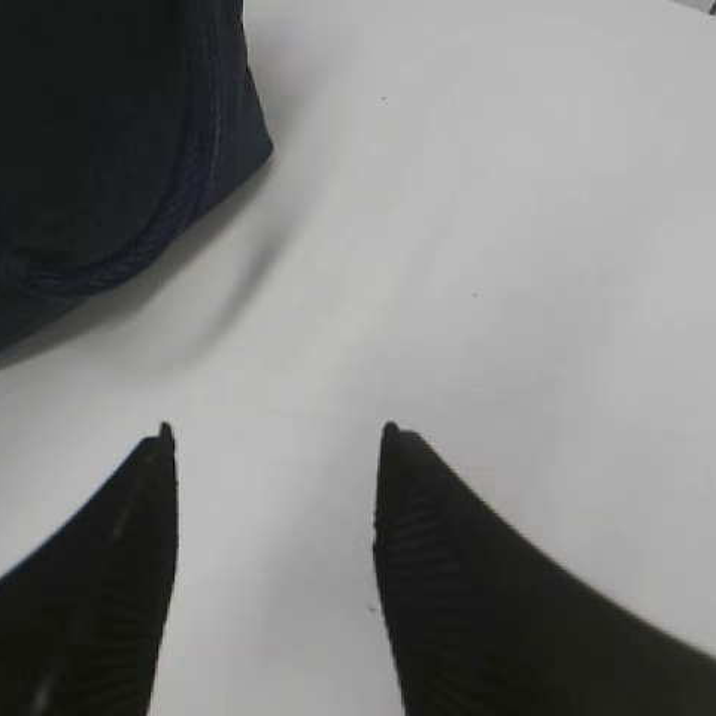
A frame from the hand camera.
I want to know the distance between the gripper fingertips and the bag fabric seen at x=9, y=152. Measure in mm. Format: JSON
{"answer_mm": 150}
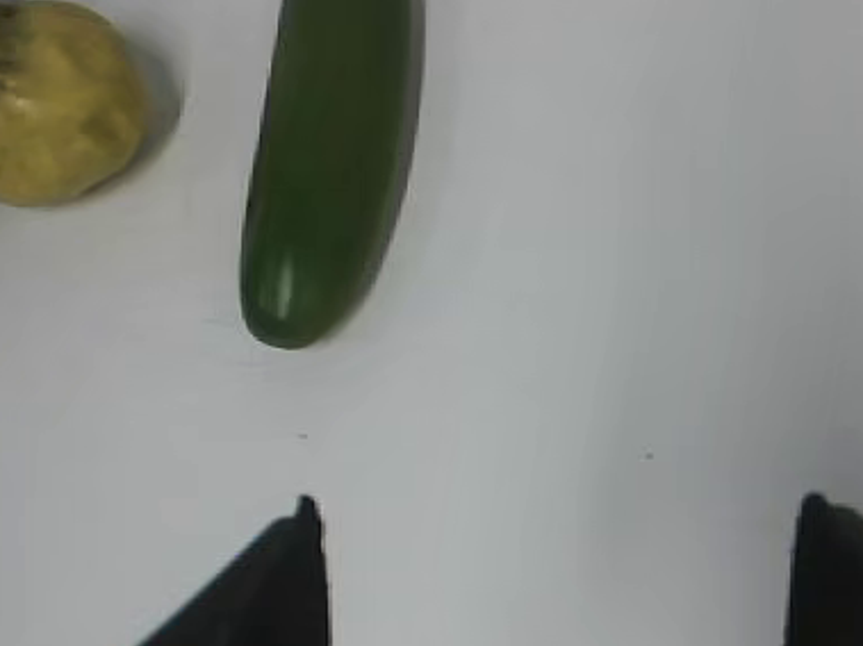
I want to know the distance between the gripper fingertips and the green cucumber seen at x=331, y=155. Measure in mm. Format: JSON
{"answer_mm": 278}
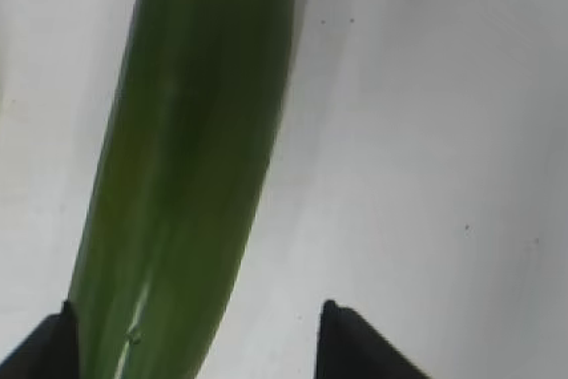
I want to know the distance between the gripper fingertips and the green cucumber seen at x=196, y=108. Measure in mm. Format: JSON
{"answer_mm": 74}
